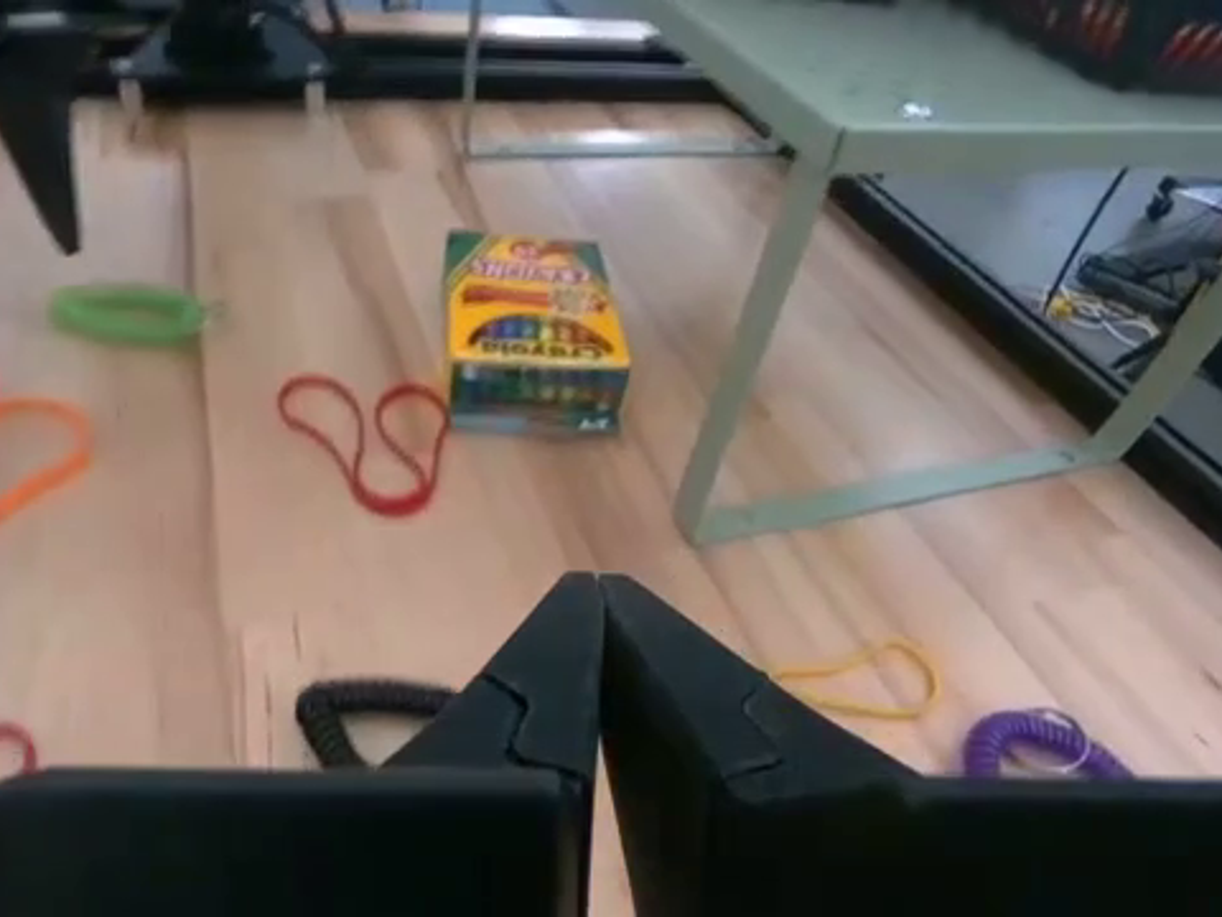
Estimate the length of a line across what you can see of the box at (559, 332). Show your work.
True span ≈ 7.2 cm
Opposite edges: (449, 332), (622, 332)
Apparent span = 622 − 449 = 173 px
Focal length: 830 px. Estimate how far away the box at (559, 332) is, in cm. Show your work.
Depth = focal length × true span / apparent span = 830 × 7.2 / 173 = 34.5 cm
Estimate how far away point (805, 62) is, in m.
0.233
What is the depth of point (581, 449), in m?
0.330
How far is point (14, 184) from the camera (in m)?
0.414
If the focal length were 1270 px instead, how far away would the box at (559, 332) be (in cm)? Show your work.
Depth = focal length × true span / apparent span = 1270 × 7.2 / 173 = 52.9 cm
